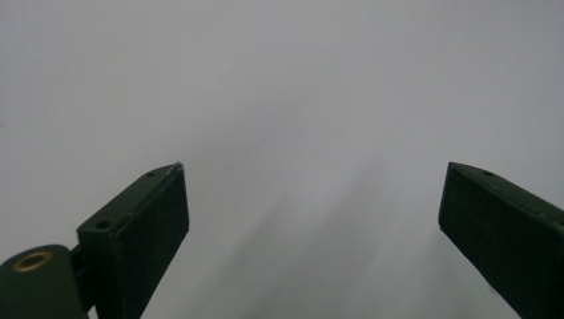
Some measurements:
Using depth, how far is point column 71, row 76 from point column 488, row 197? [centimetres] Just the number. 26.2
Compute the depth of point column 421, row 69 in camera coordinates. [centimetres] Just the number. 17.4
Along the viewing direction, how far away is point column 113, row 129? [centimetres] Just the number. 18.1
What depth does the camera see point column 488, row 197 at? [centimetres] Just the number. 7.6
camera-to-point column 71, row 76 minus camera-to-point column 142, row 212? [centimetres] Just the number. 14.2
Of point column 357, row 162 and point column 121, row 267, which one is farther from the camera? point column 357, row 162
